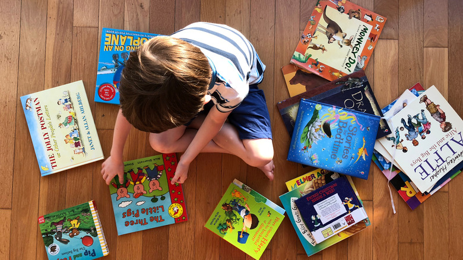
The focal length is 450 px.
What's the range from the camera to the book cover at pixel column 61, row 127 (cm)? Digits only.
129.3
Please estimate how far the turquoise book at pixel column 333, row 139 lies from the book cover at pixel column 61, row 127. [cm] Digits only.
78.8
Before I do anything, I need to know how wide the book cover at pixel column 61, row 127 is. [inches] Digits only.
9.3
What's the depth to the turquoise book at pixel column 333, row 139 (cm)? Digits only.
130.6
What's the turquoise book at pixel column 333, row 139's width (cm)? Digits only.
18.2
